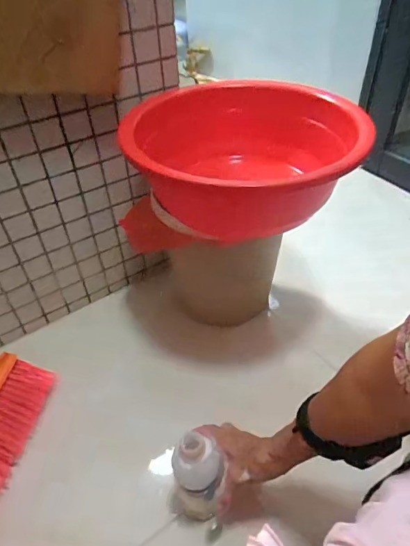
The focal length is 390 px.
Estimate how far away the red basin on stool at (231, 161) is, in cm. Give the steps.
Edge pixels: (131, 164), (375, 127)
Physical size across the view ≈ 41.1 cm
Apparent size = √((375 − 131)² + (164 − 127)²) = 247 px
Distance from the camera = focal length × physical size / apparent size = 390 × 41.1 / 247 = 64.9 cm
